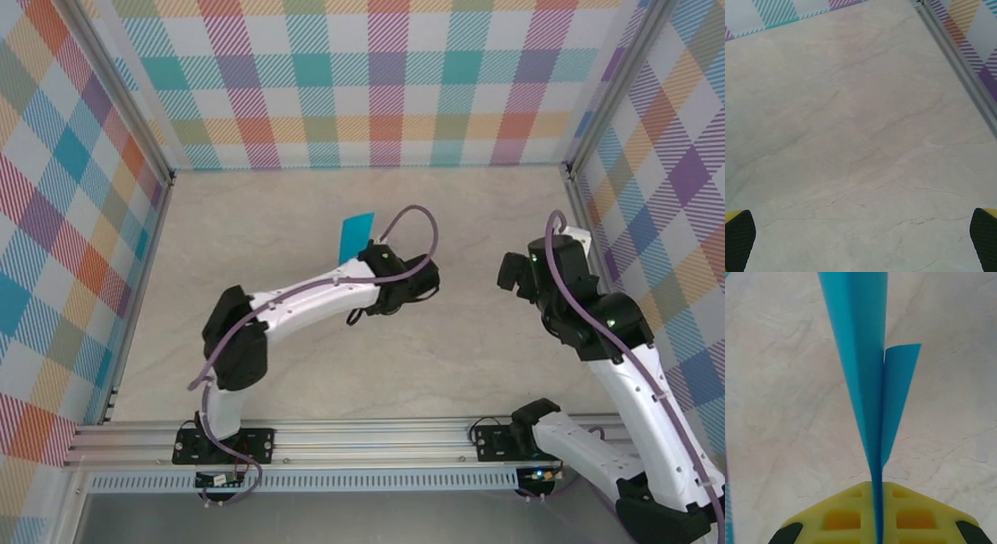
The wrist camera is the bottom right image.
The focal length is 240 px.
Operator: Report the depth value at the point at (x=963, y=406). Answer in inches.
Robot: 8.8 in
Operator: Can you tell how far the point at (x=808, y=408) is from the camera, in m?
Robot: 0.366 m
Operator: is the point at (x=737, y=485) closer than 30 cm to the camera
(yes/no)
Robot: No
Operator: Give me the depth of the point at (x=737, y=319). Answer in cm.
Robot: 52.5 cm
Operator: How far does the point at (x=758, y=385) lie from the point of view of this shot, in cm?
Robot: 46.2 cm
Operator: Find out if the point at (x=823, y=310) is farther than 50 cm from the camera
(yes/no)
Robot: No
